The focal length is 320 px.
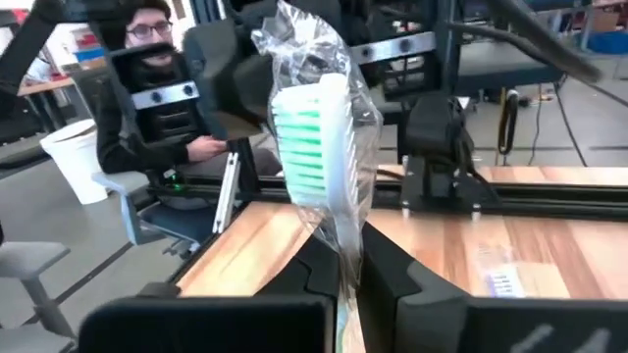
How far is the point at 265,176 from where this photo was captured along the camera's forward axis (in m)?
0.681

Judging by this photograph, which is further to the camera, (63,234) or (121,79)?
(63,234)

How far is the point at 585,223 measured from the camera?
45.7 cm

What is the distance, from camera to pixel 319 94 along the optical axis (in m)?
0.072

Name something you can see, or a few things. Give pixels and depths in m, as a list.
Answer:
- wrapped green toothbrush (316, 124): 0.074 m

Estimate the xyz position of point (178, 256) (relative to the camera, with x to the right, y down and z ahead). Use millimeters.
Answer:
(-784, 458, 1830)

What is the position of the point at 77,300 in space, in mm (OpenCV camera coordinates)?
(-1231, 642, 1638)

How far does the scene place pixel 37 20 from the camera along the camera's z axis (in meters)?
0.566

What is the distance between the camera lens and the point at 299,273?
68mm

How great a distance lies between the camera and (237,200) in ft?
2.131

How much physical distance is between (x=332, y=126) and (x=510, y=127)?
4.705ft

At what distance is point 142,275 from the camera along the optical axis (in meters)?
1.744

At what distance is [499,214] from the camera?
0.497m

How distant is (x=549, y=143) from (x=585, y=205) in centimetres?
263.7

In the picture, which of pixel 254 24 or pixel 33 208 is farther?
pixel 33 208

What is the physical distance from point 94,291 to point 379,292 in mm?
2083

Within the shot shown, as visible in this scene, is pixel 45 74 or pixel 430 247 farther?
pixel 45 74

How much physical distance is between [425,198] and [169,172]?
0.556 m
